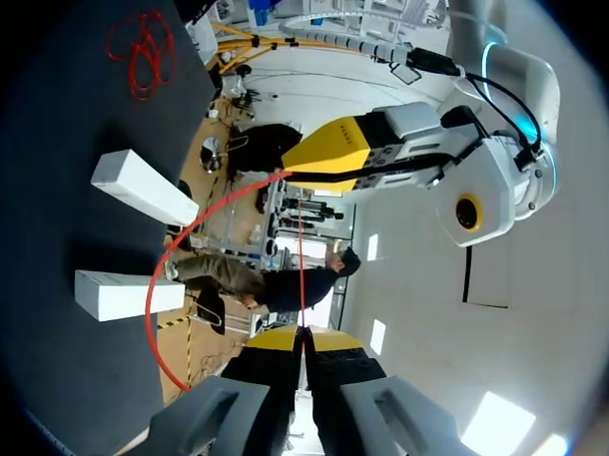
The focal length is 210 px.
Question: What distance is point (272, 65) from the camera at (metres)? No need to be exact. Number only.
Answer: 1.91

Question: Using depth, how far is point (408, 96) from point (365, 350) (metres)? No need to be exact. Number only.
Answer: 4.53

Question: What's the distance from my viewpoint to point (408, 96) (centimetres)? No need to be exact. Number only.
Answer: 206

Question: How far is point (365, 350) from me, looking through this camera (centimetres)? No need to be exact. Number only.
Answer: 369

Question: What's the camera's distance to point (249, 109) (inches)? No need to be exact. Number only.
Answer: 103

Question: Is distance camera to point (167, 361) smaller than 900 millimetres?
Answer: No

